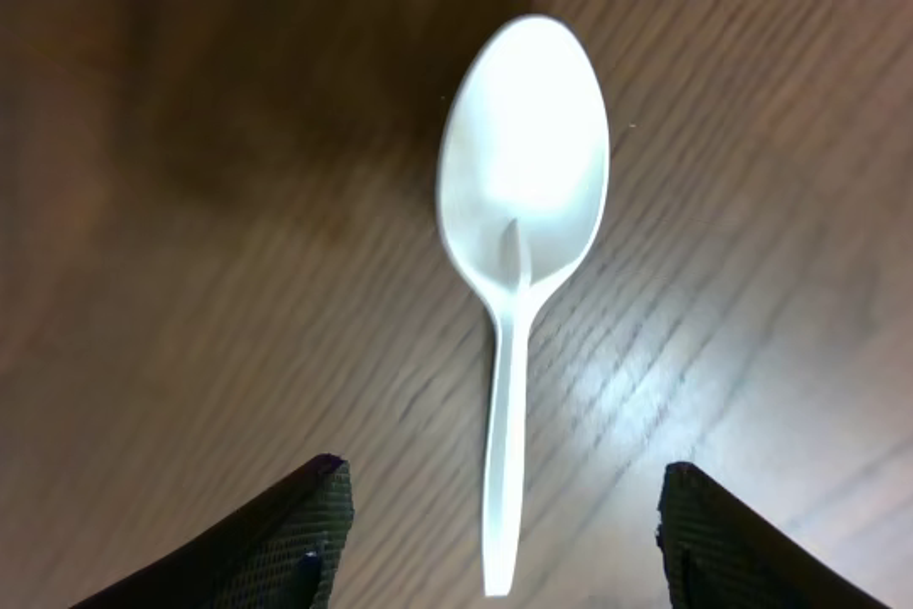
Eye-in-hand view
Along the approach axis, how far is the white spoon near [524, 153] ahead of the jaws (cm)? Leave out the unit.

5.1

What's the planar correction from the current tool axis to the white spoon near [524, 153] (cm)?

0.5 right and 5.1 up

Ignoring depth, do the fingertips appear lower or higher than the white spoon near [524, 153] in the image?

Lower

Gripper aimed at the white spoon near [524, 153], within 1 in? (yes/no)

No

